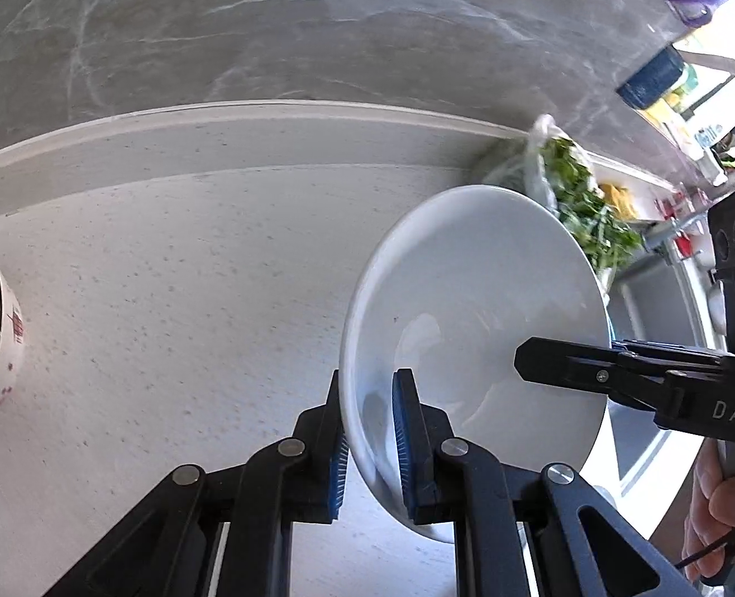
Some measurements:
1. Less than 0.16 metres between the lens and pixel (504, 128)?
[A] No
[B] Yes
A
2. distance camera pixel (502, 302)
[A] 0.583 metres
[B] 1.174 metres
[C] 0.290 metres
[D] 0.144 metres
D
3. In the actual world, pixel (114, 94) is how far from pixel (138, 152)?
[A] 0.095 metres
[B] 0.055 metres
B
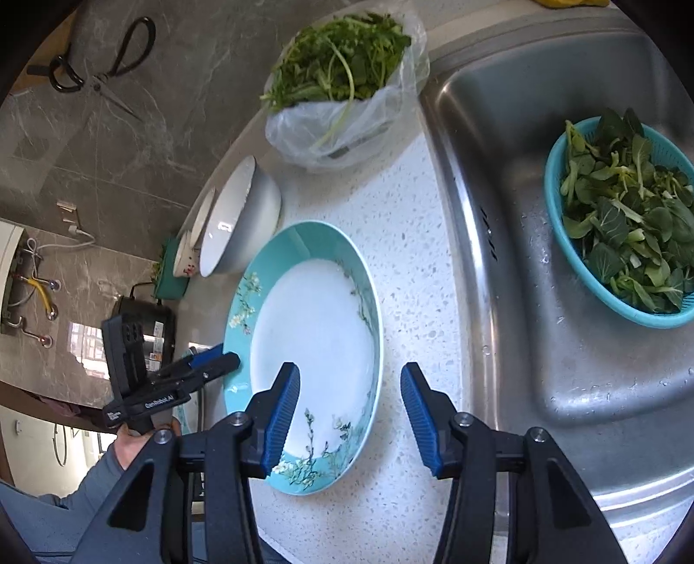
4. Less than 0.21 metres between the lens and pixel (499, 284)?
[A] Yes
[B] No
A
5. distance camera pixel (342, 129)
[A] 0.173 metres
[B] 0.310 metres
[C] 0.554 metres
A
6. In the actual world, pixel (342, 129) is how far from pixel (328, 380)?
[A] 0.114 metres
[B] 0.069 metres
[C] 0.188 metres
C
